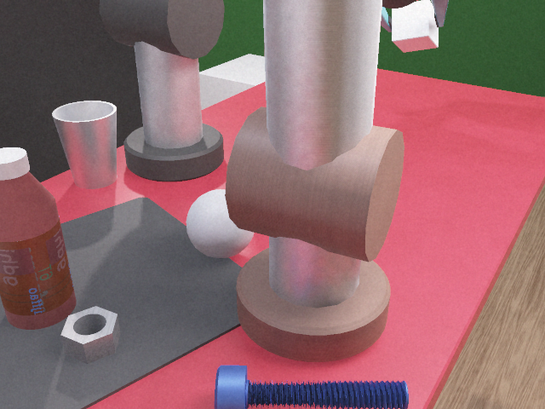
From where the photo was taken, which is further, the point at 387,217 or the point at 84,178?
the point at 84,178

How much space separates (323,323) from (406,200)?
0.29 m

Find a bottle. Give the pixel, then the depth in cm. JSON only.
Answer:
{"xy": [25, 243], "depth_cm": 43.6}

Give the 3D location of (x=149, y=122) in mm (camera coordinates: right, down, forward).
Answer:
(-151, -101, 708)

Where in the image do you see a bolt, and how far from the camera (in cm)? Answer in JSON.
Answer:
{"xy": [326, 394], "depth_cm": 38.6}

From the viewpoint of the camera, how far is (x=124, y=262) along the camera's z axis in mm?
557

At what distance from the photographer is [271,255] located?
0.45m

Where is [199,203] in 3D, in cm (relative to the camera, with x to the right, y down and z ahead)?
(-6.8, -0.1, 53.7)

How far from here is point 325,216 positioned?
1.262ft

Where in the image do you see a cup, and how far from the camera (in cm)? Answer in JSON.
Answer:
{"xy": [88, 141], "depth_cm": 65.9}

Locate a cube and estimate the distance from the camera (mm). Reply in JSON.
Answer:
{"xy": [415, 26], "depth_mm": 609}

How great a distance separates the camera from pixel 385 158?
1.257 ft

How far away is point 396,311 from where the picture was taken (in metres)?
0.50

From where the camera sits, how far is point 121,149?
800 mm

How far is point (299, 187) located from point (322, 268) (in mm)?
74

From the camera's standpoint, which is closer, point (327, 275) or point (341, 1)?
point (341, 1)

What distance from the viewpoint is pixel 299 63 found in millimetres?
350

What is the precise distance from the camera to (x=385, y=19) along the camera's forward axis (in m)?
0.60

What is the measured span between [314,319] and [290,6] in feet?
0.74

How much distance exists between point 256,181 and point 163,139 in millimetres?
340

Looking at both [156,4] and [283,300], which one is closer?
[283,300]
